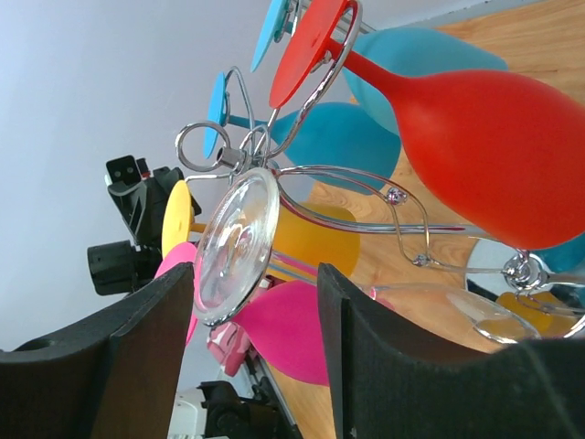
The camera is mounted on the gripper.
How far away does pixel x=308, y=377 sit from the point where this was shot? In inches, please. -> About 12.2 inches from the camera.
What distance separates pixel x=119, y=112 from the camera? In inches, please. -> I'd estimate 29.6 inches.
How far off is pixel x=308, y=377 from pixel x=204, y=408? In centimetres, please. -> About 39.1 centimetres apart.
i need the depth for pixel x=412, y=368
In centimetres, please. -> Pixel x=412, y=368 sits about 4.7 centimetres away.
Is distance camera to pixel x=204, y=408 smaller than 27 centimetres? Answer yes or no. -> no
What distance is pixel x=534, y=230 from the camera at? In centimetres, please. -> Depth: 20.6 centimetres.
